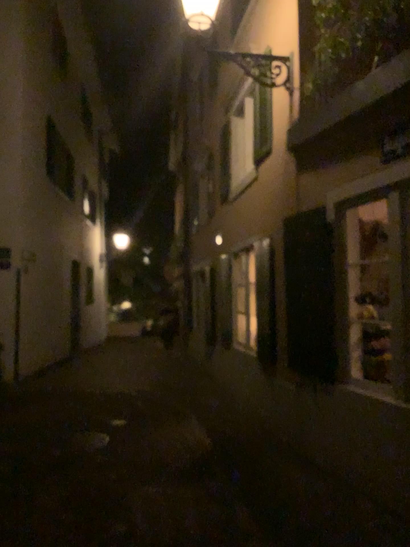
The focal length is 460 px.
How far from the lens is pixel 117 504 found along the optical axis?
3.57 meters

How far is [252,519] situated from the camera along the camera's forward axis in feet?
10.8

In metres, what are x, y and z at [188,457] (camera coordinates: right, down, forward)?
(-0.16, 1.88, 4.61)

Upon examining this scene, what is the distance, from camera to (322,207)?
4156mm

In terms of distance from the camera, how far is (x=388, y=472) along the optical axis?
3.25m

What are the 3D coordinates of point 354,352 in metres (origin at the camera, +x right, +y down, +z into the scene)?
(1.27, 0.72, 3.93)

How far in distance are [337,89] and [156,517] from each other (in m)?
3.60

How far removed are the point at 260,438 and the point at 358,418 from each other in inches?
64.6

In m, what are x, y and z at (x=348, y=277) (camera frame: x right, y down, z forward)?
(1.23, 0.09, 3.96)

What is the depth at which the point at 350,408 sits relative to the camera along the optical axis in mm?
3676

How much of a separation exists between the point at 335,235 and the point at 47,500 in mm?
3187

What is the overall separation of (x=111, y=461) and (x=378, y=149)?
12.2ft

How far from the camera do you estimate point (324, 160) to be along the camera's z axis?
409 cm

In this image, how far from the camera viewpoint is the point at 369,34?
3.21 meters

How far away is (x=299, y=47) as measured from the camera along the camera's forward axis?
4586 mm

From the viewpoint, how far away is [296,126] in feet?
14.4
